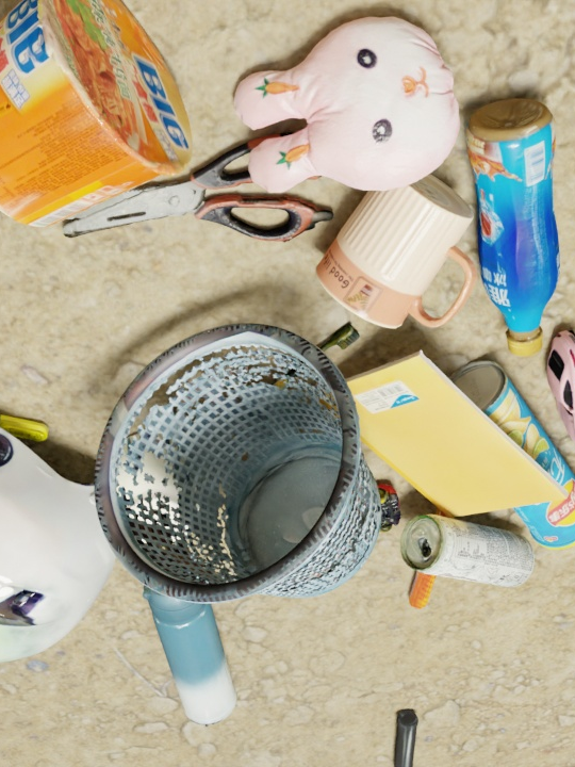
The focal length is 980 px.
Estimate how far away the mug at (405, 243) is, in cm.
76.4
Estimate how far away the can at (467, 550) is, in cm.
98.4
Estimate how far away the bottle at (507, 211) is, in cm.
78.6
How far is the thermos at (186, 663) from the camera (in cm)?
105.8
